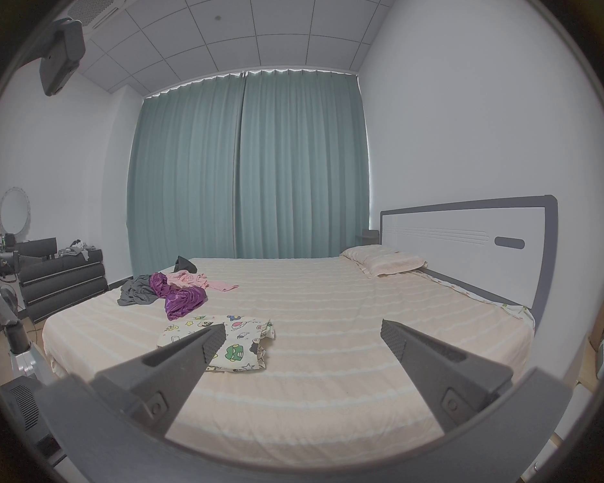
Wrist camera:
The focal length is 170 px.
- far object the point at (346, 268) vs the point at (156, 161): The point at (156, 161).
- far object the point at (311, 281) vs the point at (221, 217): The point at (221, 217).
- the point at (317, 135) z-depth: 1.77 m.
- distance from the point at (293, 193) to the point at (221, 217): 0.88 m.
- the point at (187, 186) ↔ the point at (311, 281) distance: 1.89 m.
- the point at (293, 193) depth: 1.84 m.
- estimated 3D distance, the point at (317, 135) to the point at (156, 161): 2.13 m.
